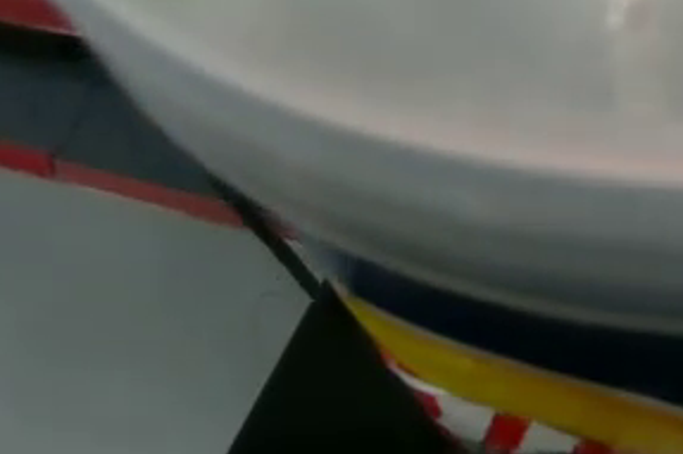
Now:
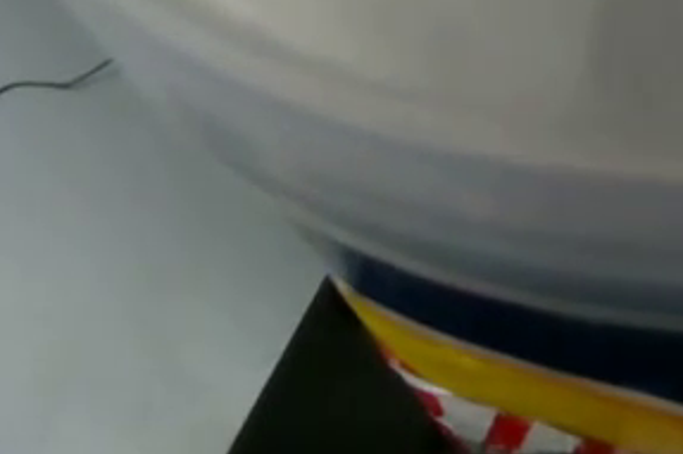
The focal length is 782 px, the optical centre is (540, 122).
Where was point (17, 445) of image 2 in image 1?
out of view
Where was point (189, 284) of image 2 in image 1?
out of view
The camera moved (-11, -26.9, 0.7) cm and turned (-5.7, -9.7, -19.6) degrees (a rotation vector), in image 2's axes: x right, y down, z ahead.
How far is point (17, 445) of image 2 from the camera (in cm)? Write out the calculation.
Same point in image 1: out of view, so can't triangulate
Estimated depth ~ 113.4 cm
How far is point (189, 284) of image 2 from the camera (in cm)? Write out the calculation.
Same point in image 1: out of view, so can't triangulate
Estimated depth ~ 120.0 cm
